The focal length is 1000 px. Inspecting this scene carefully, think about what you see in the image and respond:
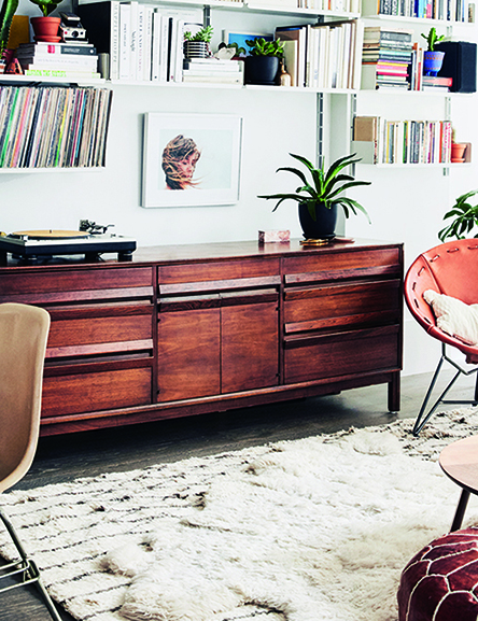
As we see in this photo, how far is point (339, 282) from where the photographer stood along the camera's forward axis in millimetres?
4867

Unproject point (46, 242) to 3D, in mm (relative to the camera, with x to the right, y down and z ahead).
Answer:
(-773, -273, 4029)

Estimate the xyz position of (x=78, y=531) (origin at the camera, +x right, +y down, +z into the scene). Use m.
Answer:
(-0.55, 0.75, 3.49)

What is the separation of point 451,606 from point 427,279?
8.84ft

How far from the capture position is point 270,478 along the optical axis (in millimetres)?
3998

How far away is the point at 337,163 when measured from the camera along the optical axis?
4894 mm

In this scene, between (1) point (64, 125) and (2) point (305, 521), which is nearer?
(2) point (305, 521)

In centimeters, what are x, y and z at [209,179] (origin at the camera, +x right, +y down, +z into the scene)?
(-15, -66, 500)

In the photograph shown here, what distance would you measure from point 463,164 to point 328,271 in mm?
1375

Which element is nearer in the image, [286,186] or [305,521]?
[305,521]

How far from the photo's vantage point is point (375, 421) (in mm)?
4930

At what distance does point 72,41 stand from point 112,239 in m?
0.88

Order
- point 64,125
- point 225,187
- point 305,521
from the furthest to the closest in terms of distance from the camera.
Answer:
1. point 225,187
2. point 64,125
3. point 305,521

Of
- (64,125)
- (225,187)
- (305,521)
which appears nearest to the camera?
(305,521)

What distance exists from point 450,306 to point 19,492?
85.0 inches

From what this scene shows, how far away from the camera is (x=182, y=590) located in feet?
9.90

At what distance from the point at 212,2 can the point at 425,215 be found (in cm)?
191

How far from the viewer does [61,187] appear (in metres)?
4.60

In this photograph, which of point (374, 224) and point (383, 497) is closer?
point (383, 497)

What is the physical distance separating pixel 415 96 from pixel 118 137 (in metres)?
1.85

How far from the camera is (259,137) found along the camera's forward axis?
5.20m

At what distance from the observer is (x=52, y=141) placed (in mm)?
4246

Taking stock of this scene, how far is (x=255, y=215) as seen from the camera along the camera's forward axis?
5.25m
